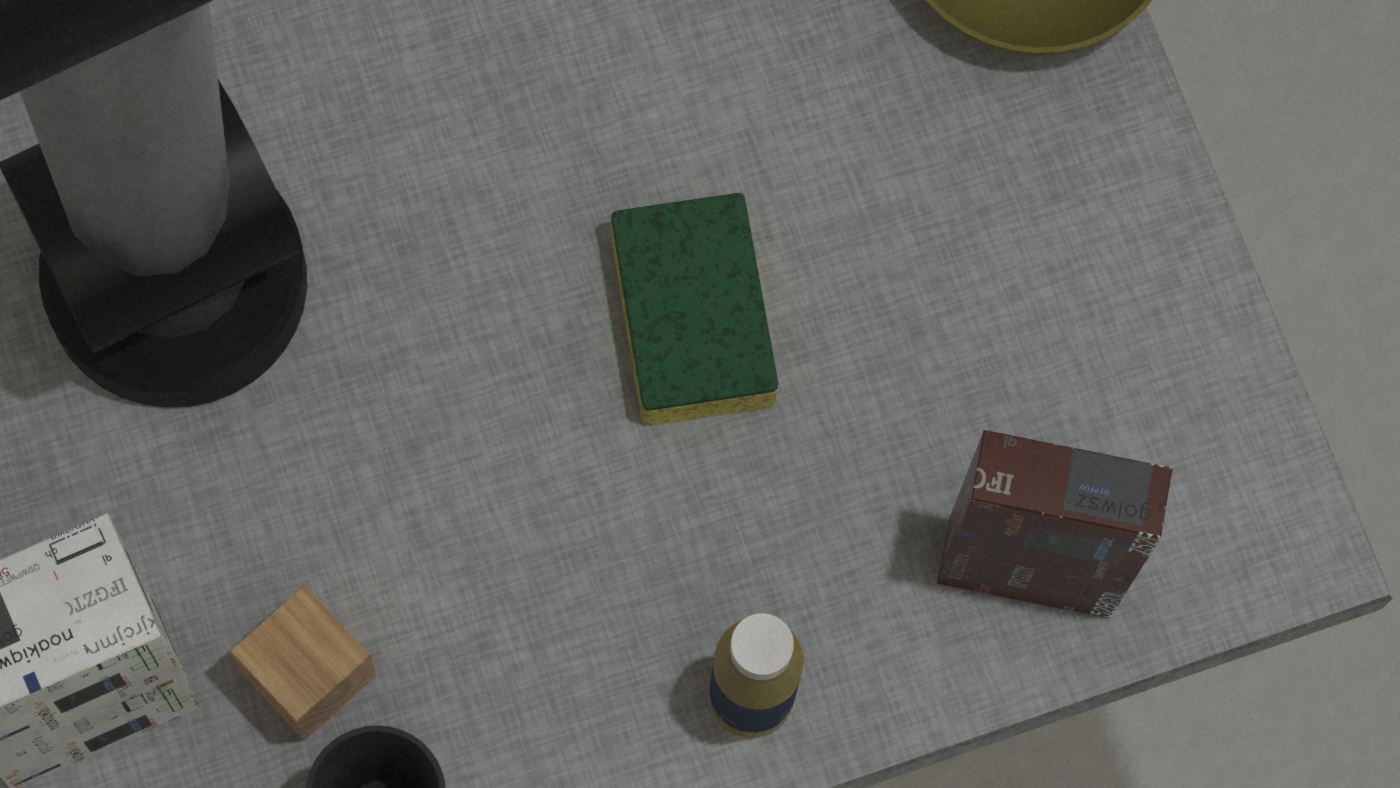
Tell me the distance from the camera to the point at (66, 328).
Around 1.77 m.

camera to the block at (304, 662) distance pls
Around 1.70 m.

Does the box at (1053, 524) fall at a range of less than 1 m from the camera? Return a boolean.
False

